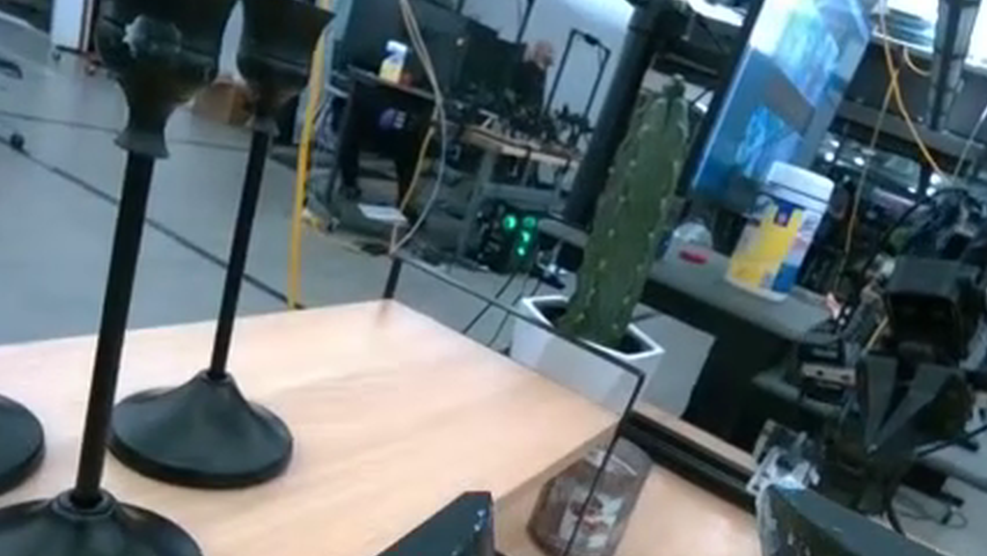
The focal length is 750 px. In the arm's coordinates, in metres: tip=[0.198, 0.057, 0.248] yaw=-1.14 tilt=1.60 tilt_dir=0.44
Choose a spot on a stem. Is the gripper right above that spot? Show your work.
Stem: pixel (112, 306)
Where the gripper would land: below the image
Gap right in the image: about -0.114 m
Gap up in the image: about 0.079 m
Image right, in the arm's axes = (cos(yaw), sin(yaw)) = (cos(-1.14), sin(-1.14)) = (0.418, -0.909)
Image up, in the arm's axes = (-sin(yaw), cos(yaw)) = (0.909, 0.418)
Move = gap right * image right + gap up * image up = -0.114 * (0.418, -0.909) + 0.079 * (0.909, 0.418) = (0.024, 0.137) m
New position = tip + move = (0.198, 0.057) + (0.024, 0.137) = (0.222, 0.194) m
Length of the move = sqrt(0.024^2 + 0.137^2) = 0.139 m
Lined up (within 0.02 m)? 0.139 >= 0.02, so no
